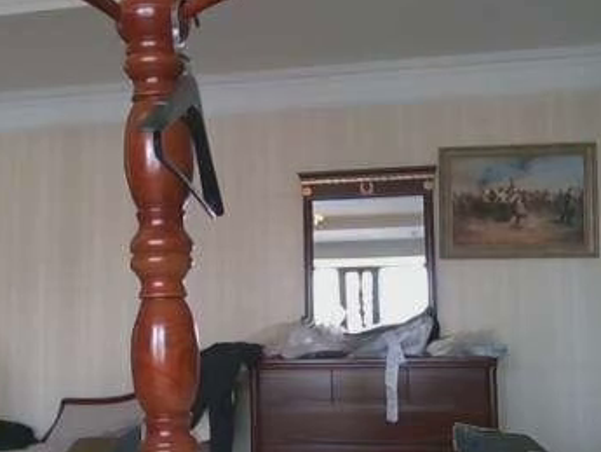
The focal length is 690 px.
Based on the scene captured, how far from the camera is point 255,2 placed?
3226 mm

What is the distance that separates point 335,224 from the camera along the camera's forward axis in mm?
3837

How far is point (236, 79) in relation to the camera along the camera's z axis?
4.089 metres

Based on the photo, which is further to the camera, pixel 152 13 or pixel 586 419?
pixel 586 419

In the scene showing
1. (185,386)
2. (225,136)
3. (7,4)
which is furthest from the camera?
(225,136)

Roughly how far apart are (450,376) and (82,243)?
88.90 inches

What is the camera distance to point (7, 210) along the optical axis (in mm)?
4156

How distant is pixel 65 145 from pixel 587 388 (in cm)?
327.1

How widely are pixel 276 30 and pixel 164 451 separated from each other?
3022 mm

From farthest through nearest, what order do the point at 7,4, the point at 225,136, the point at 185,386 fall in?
1. the point at 225,136
2. the point at 7,4
3. the point at 185,386

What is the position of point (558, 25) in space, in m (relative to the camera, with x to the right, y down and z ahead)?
(1.278, -0.991, 3.572)

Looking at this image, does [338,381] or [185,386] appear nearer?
[185,386]

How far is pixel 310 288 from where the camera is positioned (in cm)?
376.0

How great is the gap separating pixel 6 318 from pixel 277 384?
1.837 meters

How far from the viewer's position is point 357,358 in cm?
327.4

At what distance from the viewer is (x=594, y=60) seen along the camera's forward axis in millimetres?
3854

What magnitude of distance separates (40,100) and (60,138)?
28.7cm

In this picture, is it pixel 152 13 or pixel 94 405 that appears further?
pixel 94 405

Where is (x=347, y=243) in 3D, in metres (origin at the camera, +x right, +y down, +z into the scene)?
(0.254, 0.101, 3.812)

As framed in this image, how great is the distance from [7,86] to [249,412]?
2.446 m

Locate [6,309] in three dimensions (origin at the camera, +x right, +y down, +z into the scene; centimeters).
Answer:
(-179.1, 50.8, 405.1)

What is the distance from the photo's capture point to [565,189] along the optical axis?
3756 millimetres

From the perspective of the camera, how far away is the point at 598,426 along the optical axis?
11.601ft
